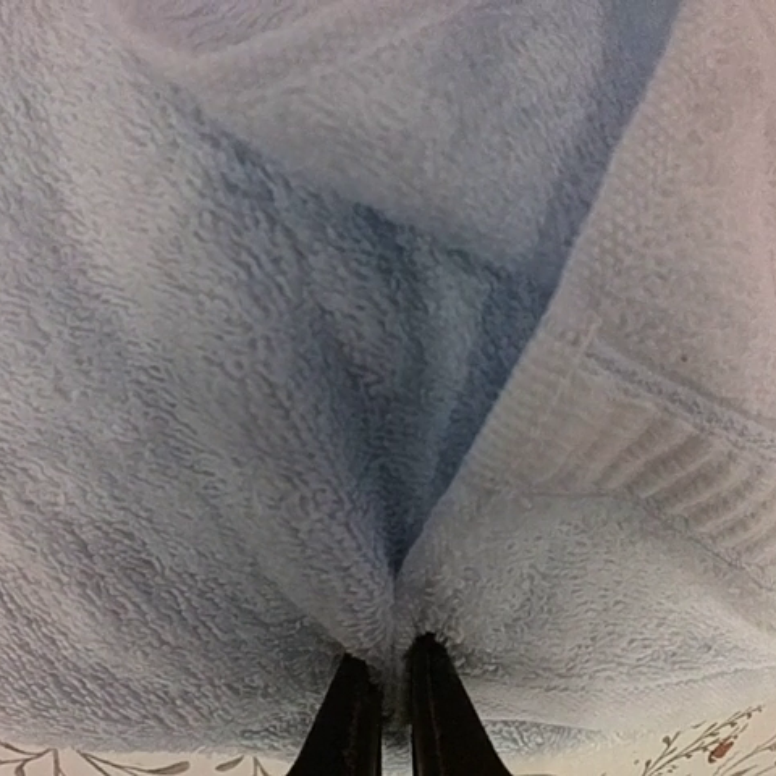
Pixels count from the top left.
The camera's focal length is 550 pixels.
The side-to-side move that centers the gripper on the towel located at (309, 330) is 1.3 cm left.
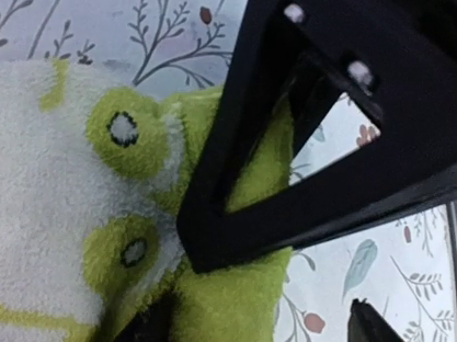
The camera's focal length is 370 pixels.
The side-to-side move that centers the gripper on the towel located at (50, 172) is 4.9 cm left.
